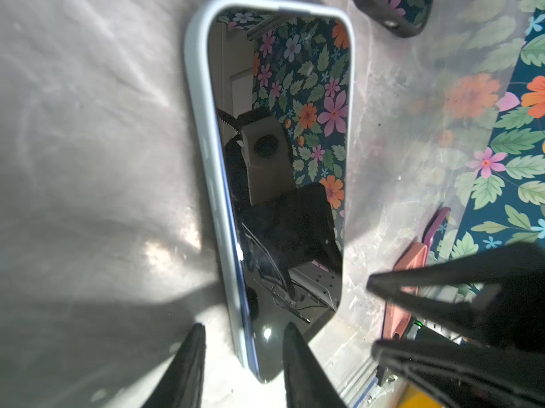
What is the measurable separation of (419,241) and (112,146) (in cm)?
38.5

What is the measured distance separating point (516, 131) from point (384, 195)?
21.80 inches

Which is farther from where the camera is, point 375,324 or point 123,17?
point 375,324

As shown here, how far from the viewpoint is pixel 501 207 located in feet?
1.89

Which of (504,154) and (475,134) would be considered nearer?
(475,134)

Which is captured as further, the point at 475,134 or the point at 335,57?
the point at 475,134

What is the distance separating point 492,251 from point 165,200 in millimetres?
162

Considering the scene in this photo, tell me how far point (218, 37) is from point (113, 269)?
0.07m

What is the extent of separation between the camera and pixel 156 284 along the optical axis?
0.248 feet

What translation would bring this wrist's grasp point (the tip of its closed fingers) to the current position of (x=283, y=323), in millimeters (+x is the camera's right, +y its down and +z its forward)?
(17, -2, 10)

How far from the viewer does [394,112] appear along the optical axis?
0.17 m

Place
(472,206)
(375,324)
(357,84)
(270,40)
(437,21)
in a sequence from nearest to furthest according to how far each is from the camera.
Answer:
(270,40) < (357,84) < (437,21) < (375,324) < (472,206)

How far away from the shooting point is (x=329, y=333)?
20.2 centimetres

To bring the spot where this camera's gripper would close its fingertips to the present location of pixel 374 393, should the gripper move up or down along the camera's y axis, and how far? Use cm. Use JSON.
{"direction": "down", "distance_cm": 22.0}

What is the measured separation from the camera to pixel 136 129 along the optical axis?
60mm

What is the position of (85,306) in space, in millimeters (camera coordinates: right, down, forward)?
(-56, 29, 61)

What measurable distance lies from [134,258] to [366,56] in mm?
146

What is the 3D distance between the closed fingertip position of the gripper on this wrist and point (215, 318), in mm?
16

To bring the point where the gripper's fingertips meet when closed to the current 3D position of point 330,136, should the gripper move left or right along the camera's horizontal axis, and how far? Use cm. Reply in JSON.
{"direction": "right", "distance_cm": 3.6}

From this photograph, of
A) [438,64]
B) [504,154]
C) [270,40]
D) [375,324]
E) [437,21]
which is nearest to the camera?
[270,40]

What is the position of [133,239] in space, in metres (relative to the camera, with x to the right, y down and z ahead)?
(-0.044, 0.010, 0.066)

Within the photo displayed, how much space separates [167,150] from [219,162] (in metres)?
0.02

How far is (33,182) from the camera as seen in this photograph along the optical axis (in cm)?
4.7

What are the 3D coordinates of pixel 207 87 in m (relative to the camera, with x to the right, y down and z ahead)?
(-0.019, -0.031, 0.063)

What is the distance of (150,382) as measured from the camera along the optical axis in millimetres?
84

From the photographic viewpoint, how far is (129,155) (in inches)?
2.36

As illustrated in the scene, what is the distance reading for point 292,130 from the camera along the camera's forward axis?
0.10 metres
